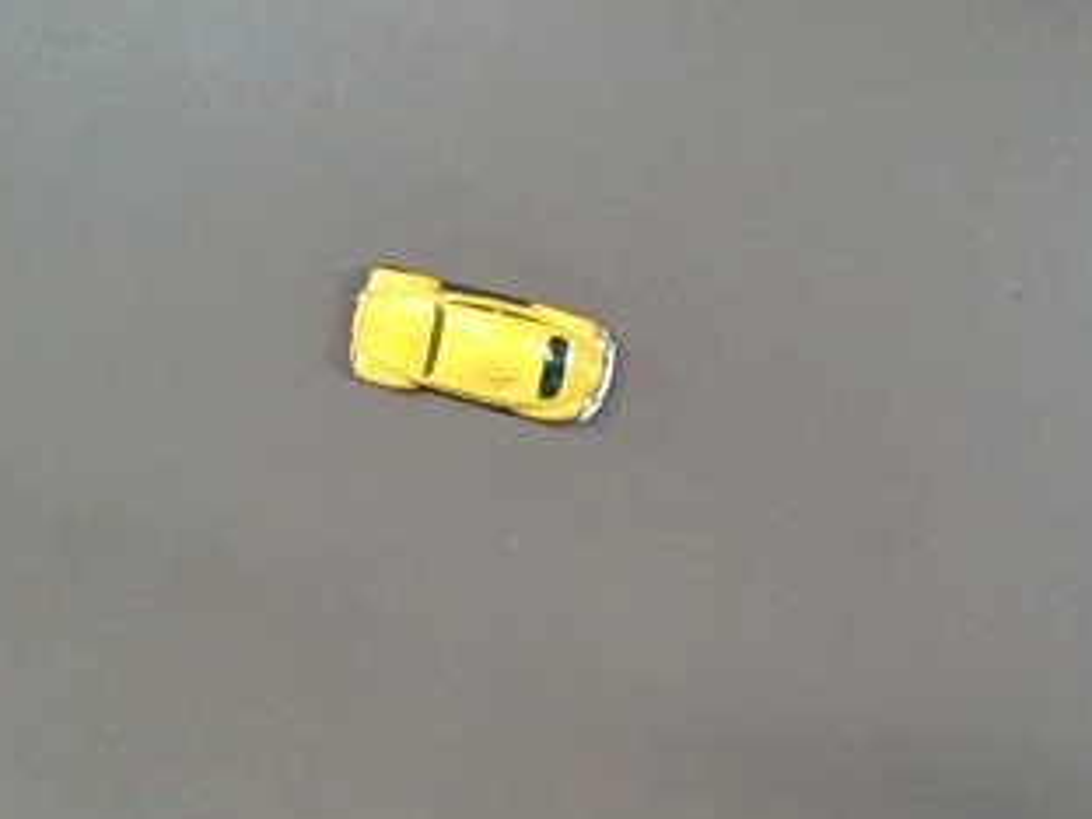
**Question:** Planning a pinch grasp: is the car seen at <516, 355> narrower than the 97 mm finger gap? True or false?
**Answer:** True

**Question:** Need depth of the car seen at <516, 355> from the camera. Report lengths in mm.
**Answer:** 545 mm

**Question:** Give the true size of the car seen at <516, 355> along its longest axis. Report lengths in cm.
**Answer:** 10.8 cm

